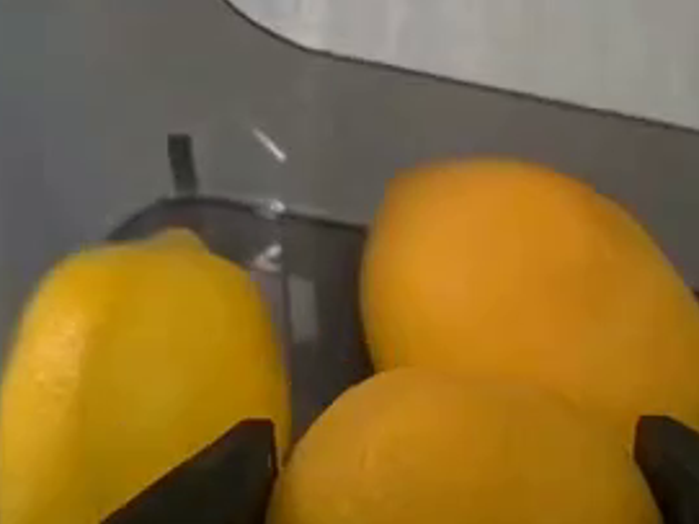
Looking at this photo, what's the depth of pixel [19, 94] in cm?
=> 20.2 cm
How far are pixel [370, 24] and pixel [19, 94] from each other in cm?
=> 8.8 cm
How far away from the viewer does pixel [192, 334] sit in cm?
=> 13.8 cm
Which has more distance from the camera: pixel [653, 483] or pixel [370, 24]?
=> pixel [370, 24]
